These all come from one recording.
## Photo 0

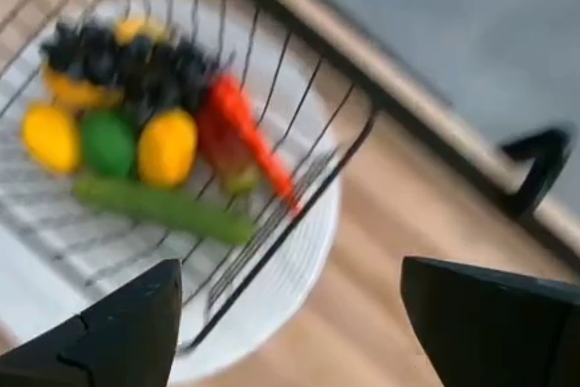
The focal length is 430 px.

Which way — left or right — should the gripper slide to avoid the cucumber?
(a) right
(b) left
(a)
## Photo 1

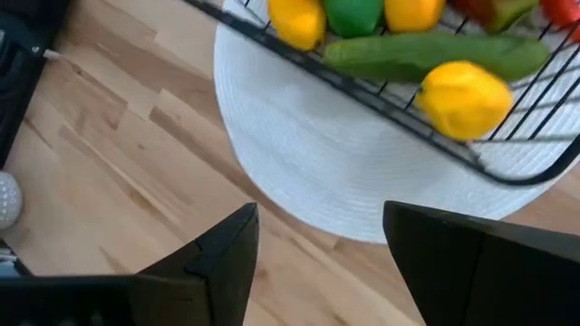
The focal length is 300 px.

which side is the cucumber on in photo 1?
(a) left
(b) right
(b)
